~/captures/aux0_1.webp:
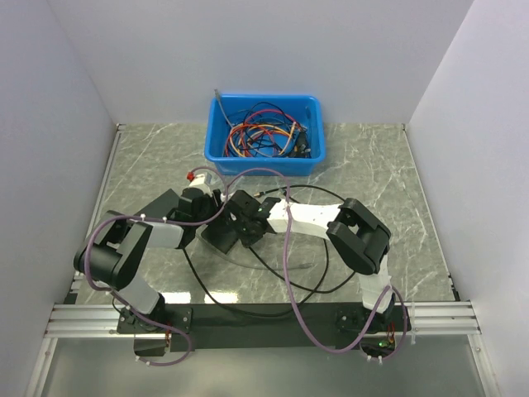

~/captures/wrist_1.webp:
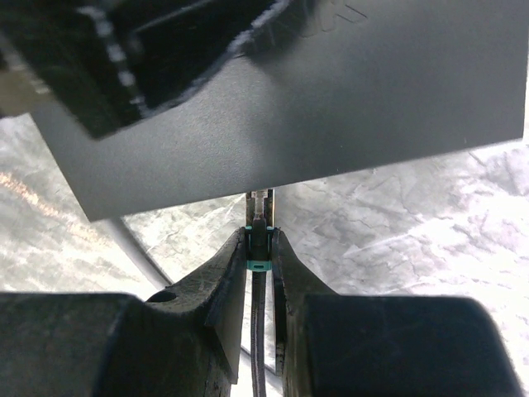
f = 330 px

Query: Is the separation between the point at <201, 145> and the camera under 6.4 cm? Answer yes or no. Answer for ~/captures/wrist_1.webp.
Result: no
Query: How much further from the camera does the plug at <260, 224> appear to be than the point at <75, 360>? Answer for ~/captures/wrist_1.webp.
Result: I'd say 10.6 cm.
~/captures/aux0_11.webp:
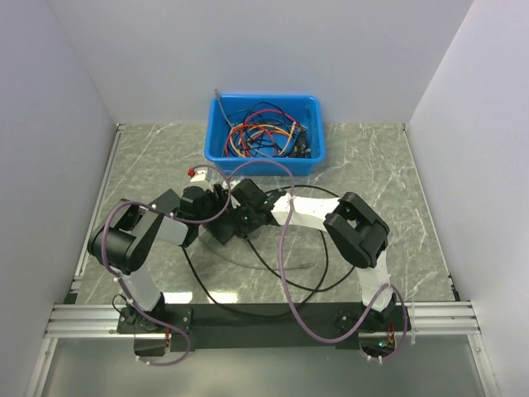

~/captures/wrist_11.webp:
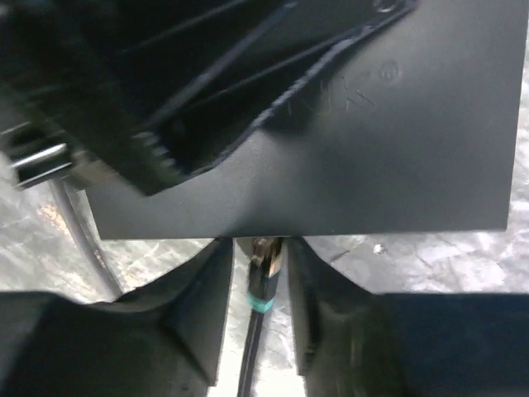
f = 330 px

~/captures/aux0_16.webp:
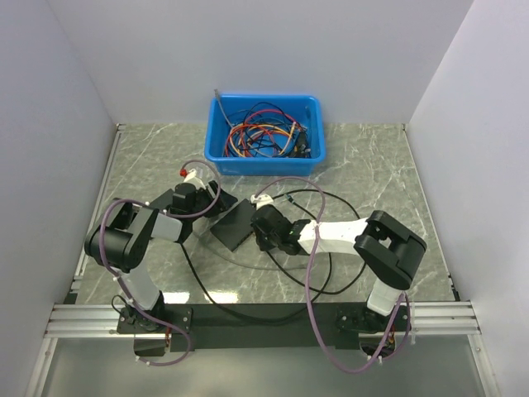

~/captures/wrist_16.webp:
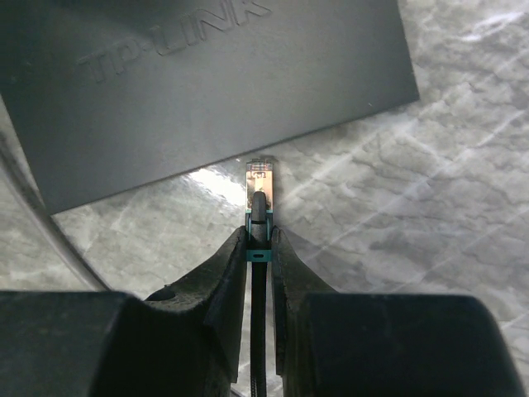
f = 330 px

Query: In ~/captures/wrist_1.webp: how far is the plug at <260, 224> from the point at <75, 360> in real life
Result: ~10.7 cm
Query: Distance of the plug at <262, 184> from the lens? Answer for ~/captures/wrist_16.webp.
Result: The depth is 14.3 cm.
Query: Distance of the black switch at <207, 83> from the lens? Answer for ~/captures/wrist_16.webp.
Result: 12.1 cm from the camera.
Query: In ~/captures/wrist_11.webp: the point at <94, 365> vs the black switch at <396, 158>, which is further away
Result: The black switch at <396, 158> lies farther out.
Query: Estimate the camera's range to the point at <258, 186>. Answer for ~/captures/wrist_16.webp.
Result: Maybe 14.3 cm.
